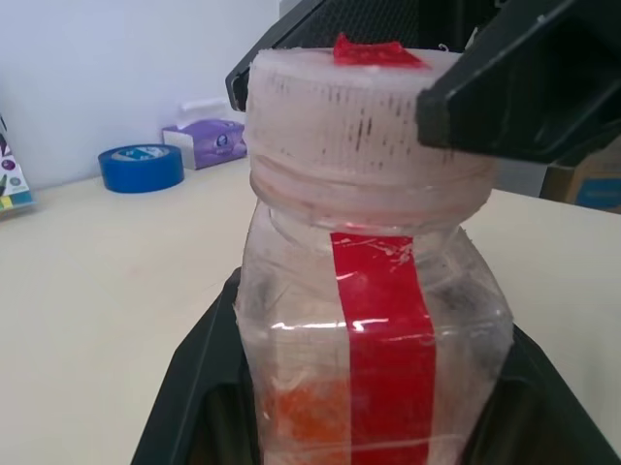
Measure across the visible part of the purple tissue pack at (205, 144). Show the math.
Physical span ≈ 8.0 cm
Endpoints: (201, 120), (210, 166)
Apparent span = √((210 - 201)² + (166 - 120)²) = 47 px
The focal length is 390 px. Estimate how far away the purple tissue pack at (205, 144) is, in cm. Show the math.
Distance from the camera = focal length × physical span / apparent span = 390 × 8.0 / 47 = 66.4 cm
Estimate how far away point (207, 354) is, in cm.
6.2
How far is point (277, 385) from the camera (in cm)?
5.9
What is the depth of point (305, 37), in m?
0.08
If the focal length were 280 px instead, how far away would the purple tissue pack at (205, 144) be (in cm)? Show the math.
Distance from the camera = focal length × physical span / apparent span = 280 × 8.0 / 47 = 47.7 cm
